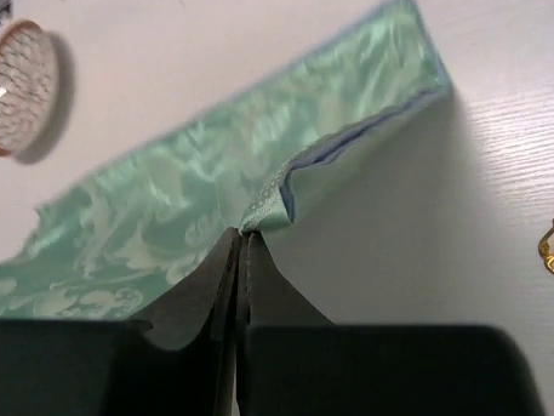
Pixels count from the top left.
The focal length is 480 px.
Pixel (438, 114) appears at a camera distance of 376 millimetres.
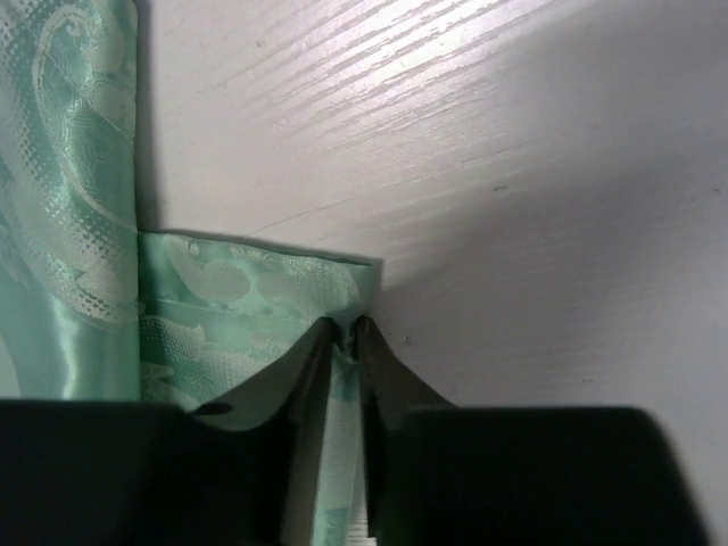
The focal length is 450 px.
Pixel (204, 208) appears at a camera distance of 147 millimetres.
